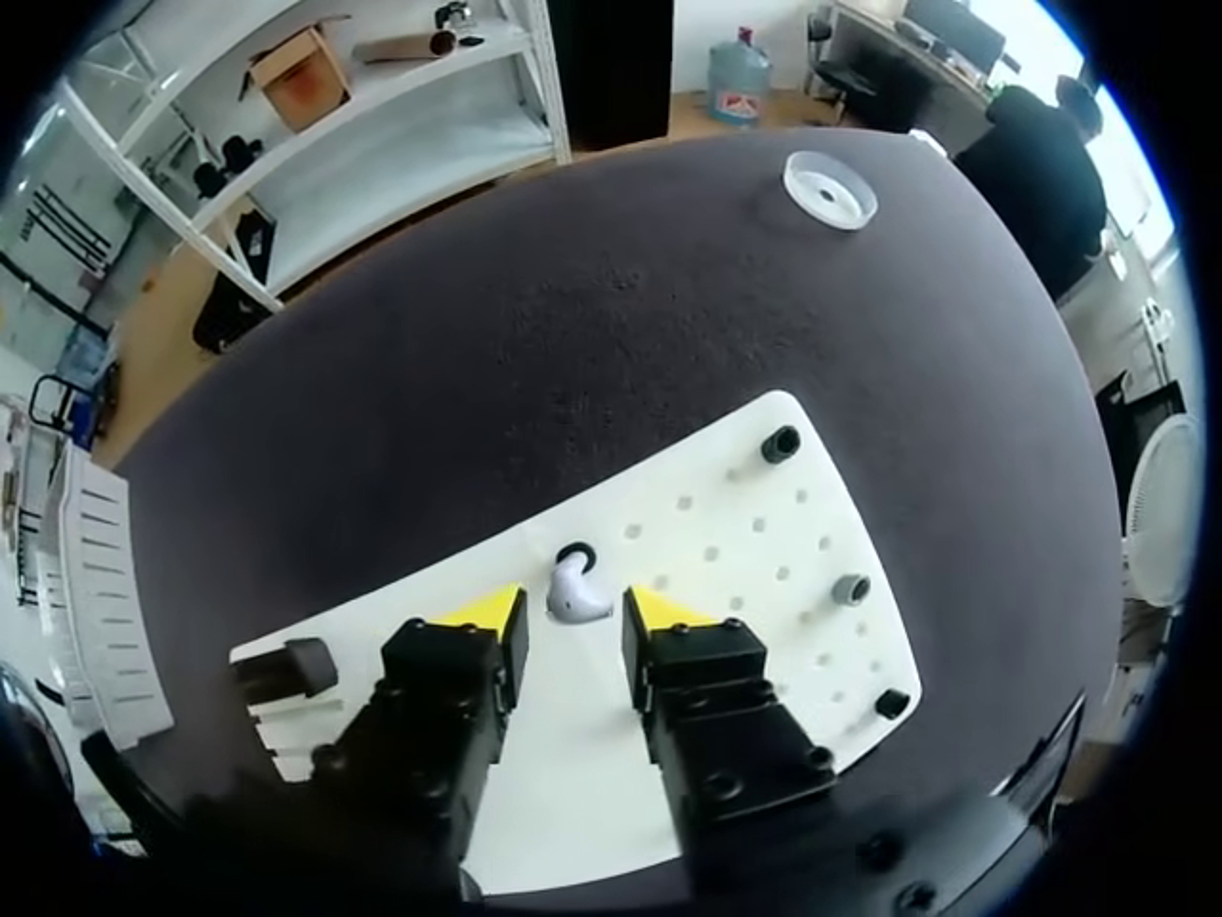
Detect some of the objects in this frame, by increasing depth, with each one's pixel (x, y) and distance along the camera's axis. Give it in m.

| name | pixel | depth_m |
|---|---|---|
| white earbud | [571, 598] | 0.098 |
| black plastic part | [785, 442] | 0.131 |
| white perforated board | [749, 516] | 0.133 |
| clear round plastic dish | [833, 193] | 0.178 |
| white metal shelf | [342, 201] | 1.062 |

